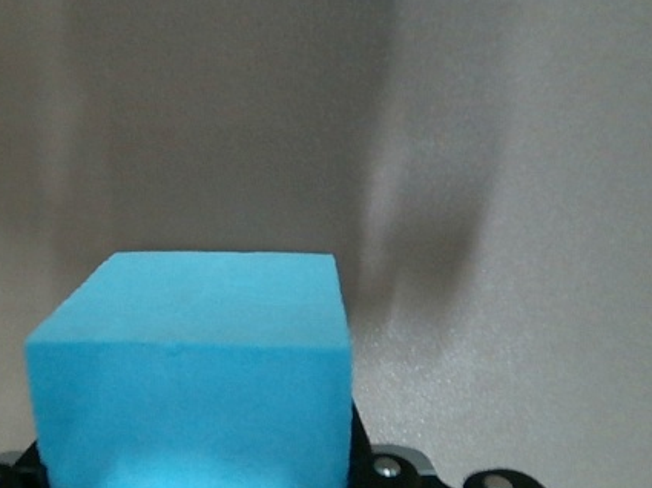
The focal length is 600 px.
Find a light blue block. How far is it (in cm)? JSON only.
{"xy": [192, 372], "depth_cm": 10.9}
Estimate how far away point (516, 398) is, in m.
0.16
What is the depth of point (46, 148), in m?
0.17
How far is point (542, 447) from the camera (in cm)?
16.5
